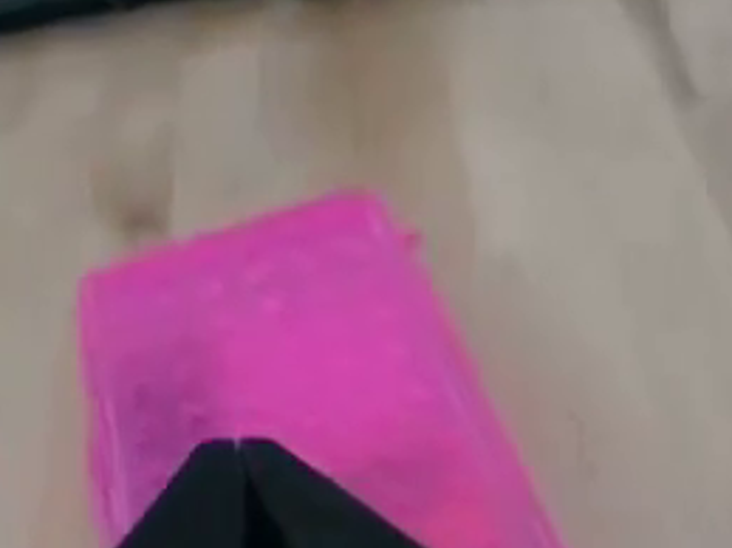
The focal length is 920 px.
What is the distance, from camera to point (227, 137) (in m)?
0.468

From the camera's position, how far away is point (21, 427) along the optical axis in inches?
14.22

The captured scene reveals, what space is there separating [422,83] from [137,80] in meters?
0.158

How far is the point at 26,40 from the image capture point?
54.9 centimetres

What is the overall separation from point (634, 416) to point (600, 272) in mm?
66

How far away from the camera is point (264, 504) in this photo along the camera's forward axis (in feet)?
0.278

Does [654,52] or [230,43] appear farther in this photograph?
[230,43]

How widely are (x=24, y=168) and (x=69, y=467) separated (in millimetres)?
195

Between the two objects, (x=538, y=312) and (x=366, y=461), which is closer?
(x=366, y=461)

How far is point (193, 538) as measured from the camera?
72 mm

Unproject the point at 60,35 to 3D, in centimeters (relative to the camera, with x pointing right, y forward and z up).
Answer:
(-18.8, 54.6, 14.9)

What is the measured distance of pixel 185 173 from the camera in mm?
454

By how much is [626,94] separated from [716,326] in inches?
5.28

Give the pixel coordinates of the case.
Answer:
(295, 377)

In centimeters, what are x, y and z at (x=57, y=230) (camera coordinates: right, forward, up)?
(-15.3, 43.6, 2.2)

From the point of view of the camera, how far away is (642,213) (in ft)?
1.336

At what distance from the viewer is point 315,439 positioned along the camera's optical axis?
0.321 metres

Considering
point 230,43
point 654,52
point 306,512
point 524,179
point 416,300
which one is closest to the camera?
point 306,512
